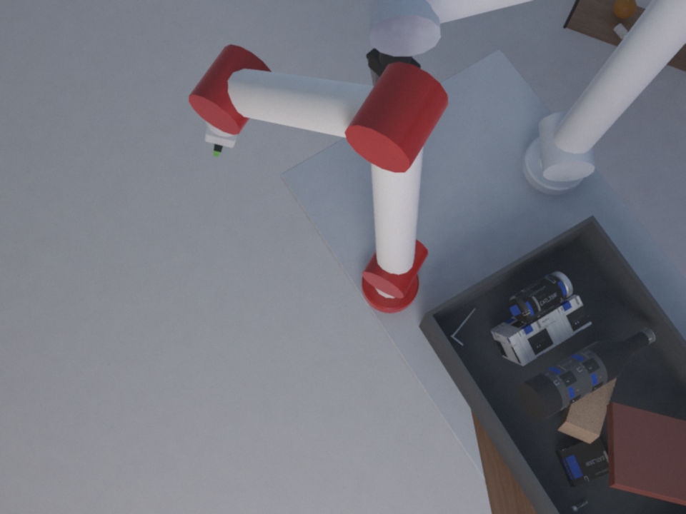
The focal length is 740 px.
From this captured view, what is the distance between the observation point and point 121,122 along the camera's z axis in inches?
102.07

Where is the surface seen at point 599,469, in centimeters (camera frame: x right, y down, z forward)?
(49.3, 40.9, 141.9)

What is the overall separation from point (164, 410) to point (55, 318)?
0.47 meters

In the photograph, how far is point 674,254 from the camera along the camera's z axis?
2.46 metres

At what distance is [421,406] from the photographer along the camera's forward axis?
7.559 feet

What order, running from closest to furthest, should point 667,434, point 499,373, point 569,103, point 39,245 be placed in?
point 667,434 → point 499,373 → point 39,245 → point 569,103

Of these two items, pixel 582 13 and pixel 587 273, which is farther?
pixel 582 13

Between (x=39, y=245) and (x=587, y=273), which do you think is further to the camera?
(x=39, y=245)

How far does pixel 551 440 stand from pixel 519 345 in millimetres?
211

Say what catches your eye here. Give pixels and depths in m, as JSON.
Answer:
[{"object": "hex key", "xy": [460, 327], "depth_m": 1.525}]

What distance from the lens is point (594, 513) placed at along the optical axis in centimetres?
142.2

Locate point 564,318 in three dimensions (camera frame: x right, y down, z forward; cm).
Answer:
(43.3, 12.1, 144.0)

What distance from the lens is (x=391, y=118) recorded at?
2.791 ft

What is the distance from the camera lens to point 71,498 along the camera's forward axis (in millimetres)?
2213

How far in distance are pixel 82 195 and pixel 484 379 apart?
5.298ft

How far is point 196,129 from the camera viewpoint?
2.59 meters

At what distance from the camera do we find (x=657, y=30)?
1111 mm

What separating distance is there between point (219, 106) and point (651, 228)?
1884mm
